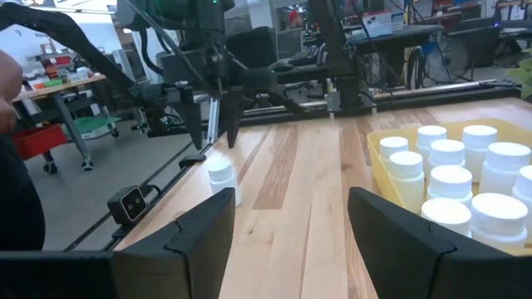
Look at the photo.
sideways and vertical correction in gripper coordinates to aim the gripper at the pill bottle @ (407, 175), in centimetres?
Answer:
15.1 centimetres to the right, then 8.0 centimetres down
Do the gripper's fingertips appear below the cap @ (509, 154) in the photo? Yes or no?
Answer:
yes
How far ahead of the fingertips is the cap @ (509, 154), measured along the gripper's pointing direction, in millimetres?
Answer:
~170 millimetres
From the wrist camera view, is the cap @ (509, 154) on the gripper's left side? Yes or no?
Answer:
no
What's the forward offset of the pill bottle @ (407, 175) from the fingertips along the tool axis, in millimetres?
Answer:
~185 millimetres
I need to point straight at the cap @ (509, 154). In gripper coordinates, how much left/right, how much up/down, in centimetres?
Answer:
24.6 centimetres to the right, then 4.8 centimetres down
